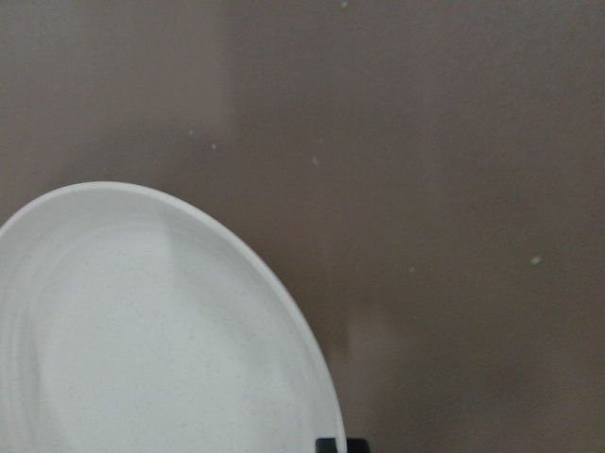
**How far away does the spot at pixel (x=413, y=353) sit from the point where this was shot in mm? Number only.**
195

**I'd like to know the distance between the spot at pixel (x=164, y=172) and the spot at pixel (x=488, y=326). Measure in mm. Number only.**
171

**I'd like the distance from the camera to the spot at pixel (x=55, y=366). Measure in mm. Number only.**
231

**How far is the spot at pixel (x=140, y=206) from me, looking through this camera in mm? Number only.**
199

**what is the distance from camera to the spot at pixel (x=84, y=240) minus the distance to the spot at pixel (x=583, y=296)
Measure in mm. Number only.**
39

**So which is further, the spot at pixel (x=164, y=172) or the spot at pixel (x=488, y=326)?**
spot at pixel (x=164, y=172)

